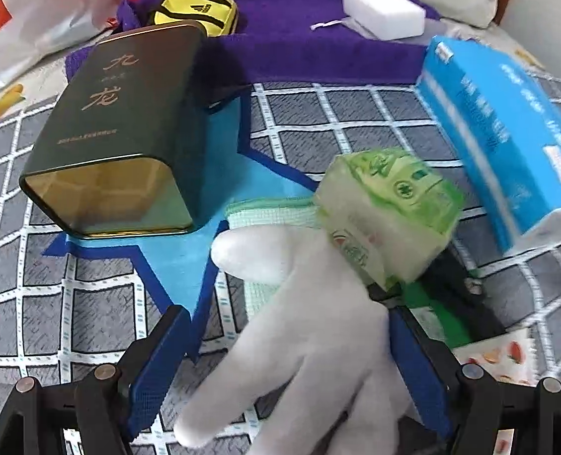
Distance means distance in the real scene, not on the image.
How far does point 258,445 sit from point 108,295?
10.1cm

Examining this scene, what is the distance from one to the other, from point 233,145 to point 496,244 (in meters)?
0.17

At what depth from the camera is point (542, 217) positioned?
0.11m

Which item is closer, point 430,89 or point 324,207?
point 324,207

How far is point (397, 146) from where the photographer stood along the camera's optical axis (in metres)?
0.18

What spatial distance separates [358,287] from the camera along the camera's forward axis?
116 millimetres

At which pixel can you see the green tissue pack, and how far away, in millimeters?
(388,212), 111 millimeters

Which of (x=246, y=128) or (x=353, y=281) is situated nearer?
(x=353, y=281)

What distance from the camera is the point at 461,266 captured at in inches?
5.45

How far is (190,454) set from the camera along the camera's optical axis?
0.10m

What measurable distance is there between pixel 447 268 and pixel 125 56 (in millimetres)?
205

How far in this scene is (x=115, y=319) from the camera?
0.419 feet

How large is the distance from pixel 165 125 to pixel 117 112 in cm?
2.5

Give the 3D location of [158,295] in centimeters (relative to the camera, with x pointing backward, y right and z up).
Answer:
(-13.6, -5.9, -3.2)

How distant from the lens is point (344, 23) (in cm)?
25.9

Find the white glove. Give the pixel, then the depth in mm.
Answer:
(294, 361), 104 mm

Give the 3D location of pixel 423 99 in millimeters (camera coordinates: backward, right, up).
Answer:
(-214, 116, 104)

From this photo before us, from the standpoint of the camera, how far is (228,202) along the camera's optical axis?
0.16m

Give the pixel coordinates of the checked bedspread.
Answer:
(21, 306)

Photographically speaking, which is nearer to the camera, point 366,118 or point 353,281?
point 353,281
